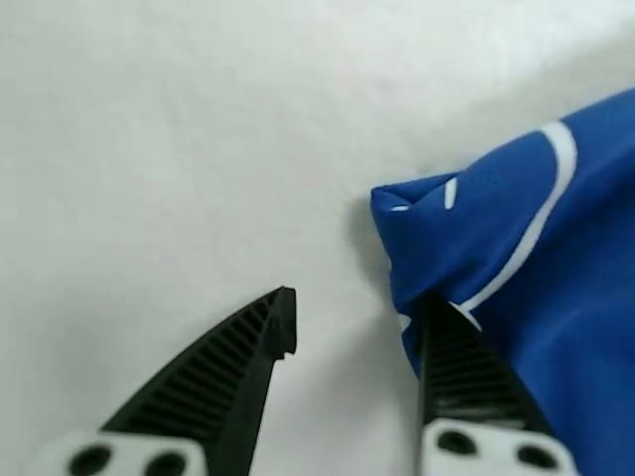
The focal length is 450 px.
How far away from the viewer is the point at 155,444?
0.074 meters

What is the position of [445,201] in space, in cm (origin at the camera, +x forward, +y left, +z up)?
(10.3, -3.1, 0.7)

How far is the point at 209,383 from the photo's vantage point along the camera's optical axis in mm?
92

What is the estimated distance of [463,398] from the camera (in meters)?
0.078

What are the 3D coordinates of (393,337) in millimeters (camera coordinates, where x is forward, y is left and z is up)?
(137, -26, -32)

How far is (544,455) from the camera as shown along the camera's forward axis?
0.225ft

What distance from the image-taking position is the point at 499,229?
10.2 cm

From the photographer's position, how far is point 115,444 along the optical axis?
7.4 centimetres

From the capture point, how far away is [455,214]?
0.103 metres

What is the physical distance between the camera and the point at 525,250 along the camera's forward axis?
0.341 ft

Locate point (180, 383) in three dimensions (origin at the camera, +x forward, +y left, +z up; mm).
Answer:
(92, 26, -31)

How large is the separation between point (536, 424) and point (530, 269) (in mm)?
45

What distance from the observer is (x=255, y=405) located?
0.101m
